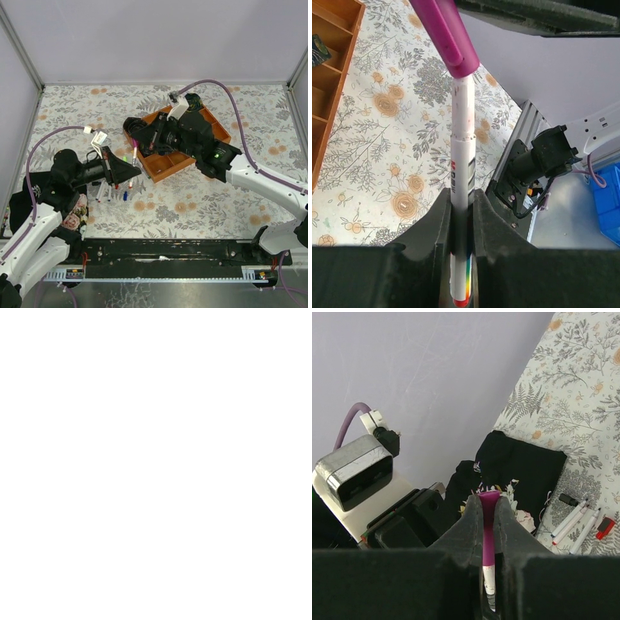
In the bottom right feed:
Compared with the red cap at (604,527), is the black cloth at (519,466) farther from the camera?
Yes.
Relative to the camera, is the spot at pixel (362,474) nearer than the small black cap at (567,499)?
Yes.
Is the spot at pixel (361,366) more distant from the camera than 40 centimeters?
Yes.
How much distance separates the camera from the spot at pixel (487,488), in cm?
56.0 centimeters.
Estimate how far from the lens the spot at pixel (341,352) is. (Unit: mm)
550 millimeters.
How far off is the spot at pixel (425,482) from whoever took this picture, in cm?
74.0 centimeters.
